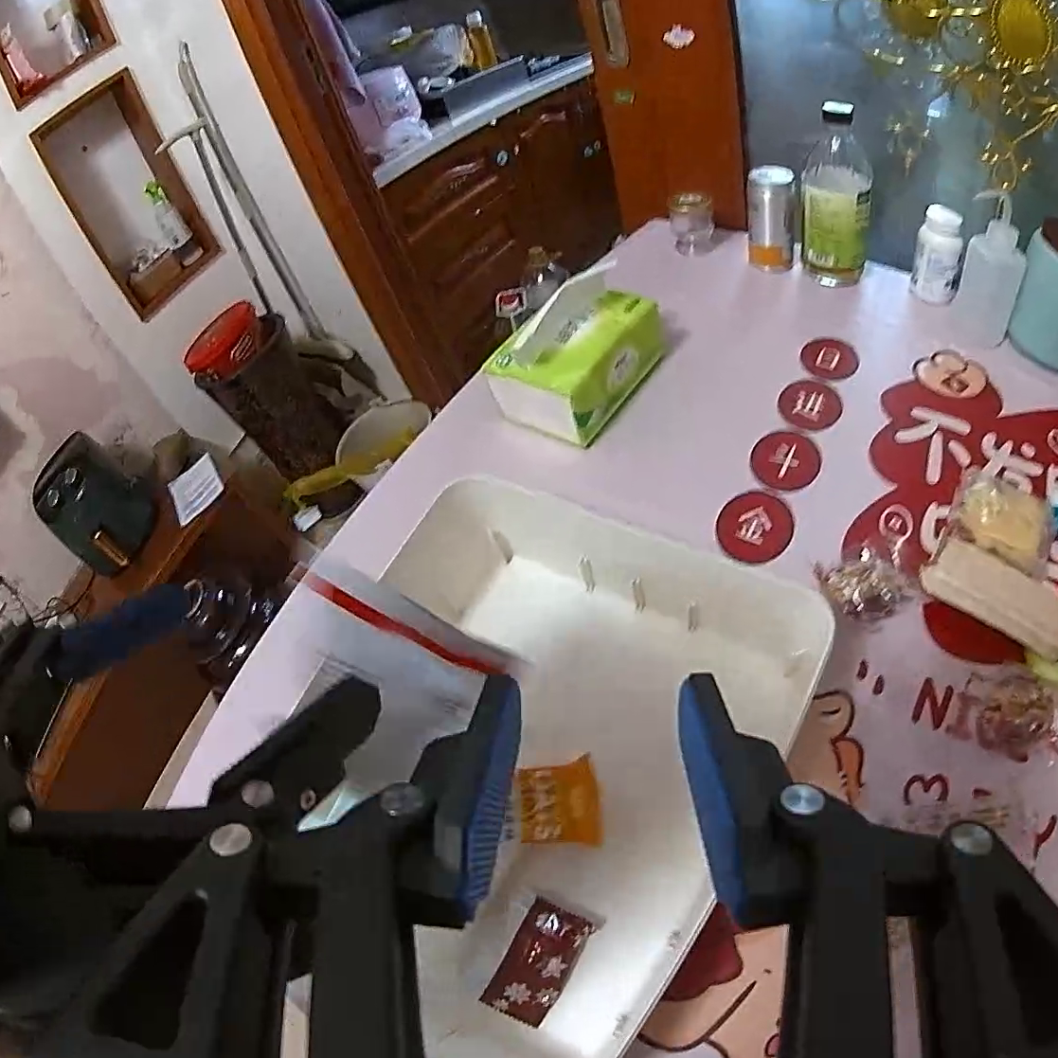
Query: In the image, is the white bin at pixel x=617, y=541 down or up with respect to the green tissue box at pixel x=579, y=366? Answer in JSON.
Result: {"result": "down"}
Query: Compared with 6.8 cm, is the green tissue box at pixel x=579, y=366 narrower? Answer in JSON.
Result: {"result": false}
